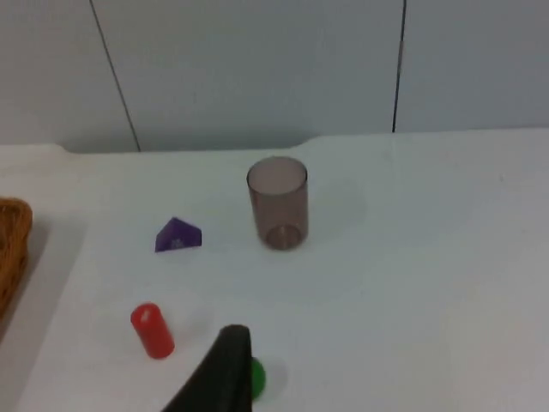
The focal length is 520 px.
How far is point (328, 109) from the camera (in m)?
0.766
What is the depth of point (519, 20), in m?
0.651
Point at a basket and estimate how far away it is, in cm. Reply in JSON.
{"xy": [15, 214], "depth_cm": 63.7}
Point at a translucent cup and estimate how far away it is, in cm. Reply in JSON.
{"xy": [277, 179], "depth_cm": 61.9}
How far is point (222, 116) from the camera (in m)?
0.787
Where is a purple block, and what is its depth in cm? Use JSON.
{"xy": [177, 235], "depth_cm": 64.1}
